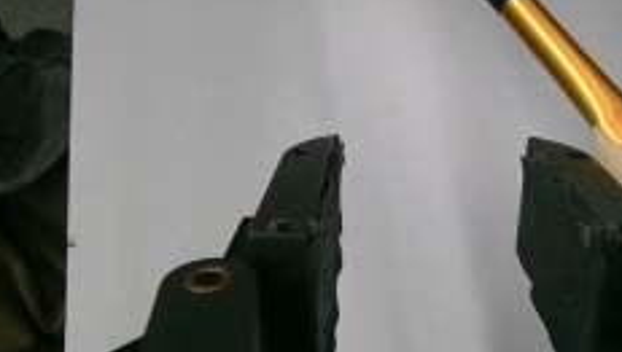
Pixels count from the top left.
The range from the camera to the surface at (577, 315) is 7.6 cm.
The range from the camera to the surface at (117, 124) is 23.1 cm.
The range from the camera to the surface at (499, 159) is 19.0 cm.
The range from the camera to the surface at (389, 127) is 20.4 cm.
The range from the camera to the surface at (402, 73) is 21.0 cm.
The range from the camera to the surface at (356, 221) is 19.6 cm.
